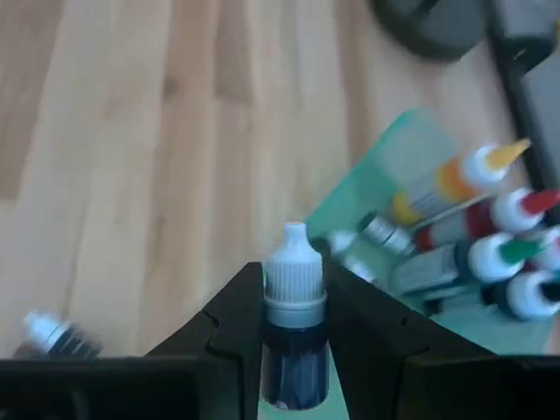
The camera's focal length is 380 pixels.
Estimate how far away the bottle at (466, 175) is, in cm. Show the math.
Real span ~ 11.4 cm
Opposite edges: (391, 210), (524, 150)
Span in the image = sqrt((524 - 391)**2 + (210 - 150)**2) = 146 px
Distance from the camera = focal length * real span / span in the image = 380 * 11.4 / 146 = 29.7 cm
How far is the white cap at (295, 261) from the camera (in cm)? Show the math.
Real span ~ 2.7 cm
Opposite edges: (295, 223), (295, 327)
Span in the image = 327 - 223 = 104 px
Distance from the camera = focal length * real span / span in the image = 380 * 2.7 / 104 = 9.9 cm
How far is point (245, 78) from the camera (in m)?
0.353
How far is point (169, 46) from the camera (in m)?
0.340
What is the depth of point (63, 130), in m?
0.283
